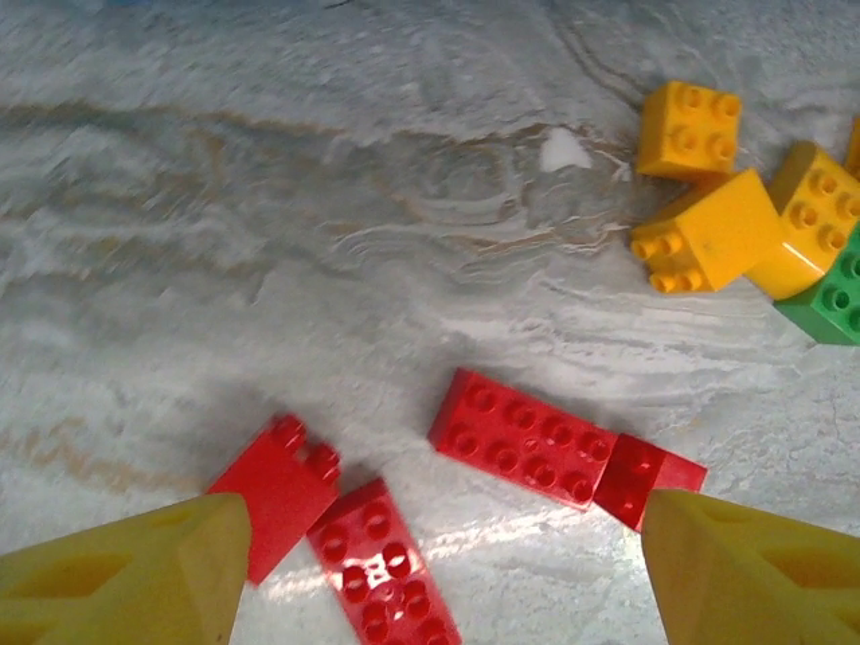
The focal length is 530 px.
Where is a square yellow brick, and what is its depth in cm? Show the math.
Position in the image: (691, 121)
Opposite edges: (641, 125), (737, 139)
Apparent span = sqrt((737 - 641)**2 + (139 - 125)**2) = 97 px
Actual span ~ 3.7 cm
Depth = focal length * actual span / apparent span = 530 * 3.7 / 97 = 20.2 cm
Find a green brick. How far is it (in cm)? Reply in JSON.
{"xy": [825, 309], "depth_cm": 21.6}
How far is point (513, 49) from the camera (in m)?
0.208
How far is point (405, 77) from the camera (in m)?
0.200
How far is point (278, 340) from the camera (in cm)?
19.3
